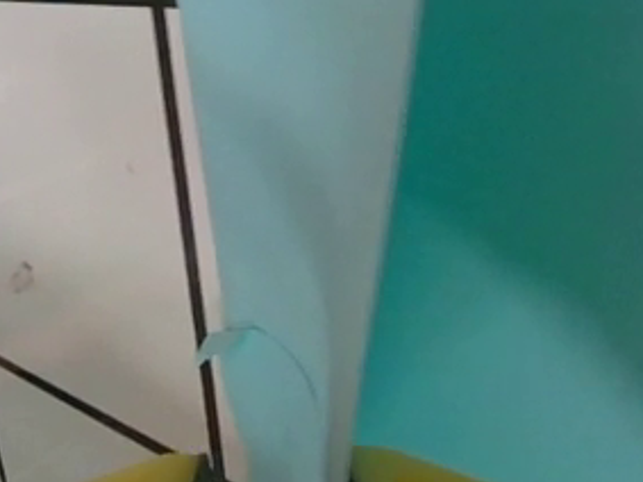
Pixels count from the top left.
Compute the depth of the spot at (248, 421) in camera coordinates. Give it in cm. Reply in plain English.
=> The estimated depth of the spot at (248, 421) from the camera is 17.4cm.
What's the range from the camera to the spot at (451, 305), in cm? Reply in plain English.
=> From the lens, the spot at (451, 305) is about 13.2cm away.
Would you say the spot at (42, 71) or the spot at (637, 451) is farther from the camera? Reply in plain English.
=> In terms of distance to the camera, between the spot at (42, 71) and the spot at (637, 451) the larger belongs to the spot at (42, 71).
Is it more than 20cm from the camera to the spot at (580, 7)?
=> no
Next, the distance between the spot at (42, 71) and the spot at (248, 421). Give it in cm. Reply in plain English.
=> The actual distance between the spot at (42, 71) and the spot at (248, 421) is close to 8.2cm.
depth of the spot at (151, 164)
Give it in cm. Reply in plain English.
=> The estimated depth of the spot at (151, 164) from the camera is 16.8cm.
